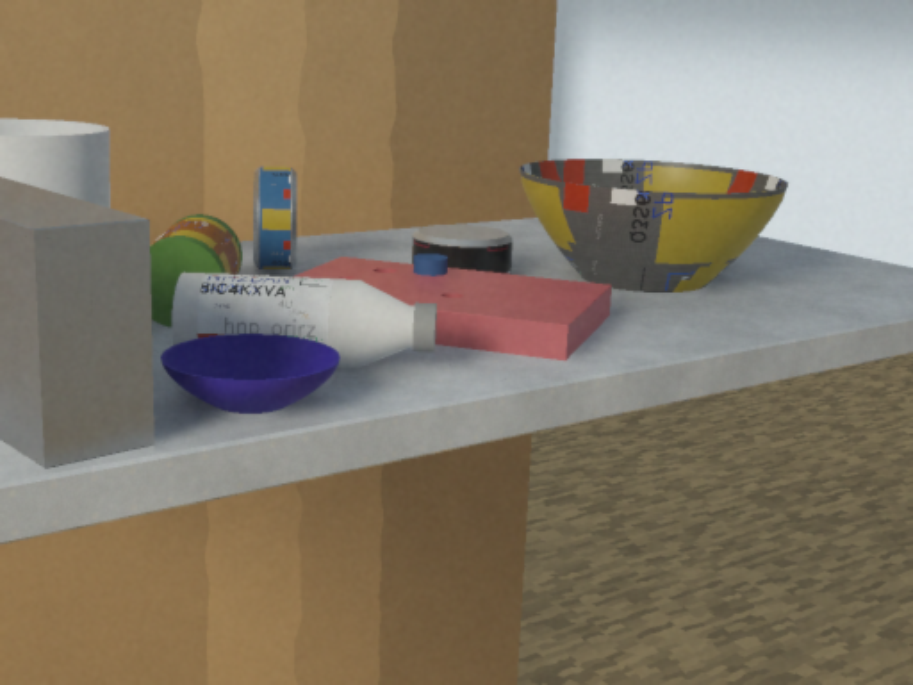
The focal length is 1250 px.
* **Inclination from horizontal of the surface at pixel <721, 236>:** 58°
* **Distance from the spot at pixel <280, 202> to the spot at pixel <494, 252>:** 179 mm
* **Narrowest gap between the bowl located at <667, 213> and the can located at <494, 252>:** 27 mm
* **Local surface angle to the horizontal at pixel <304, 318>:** 71°
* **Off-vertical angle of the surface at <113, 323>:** 0°
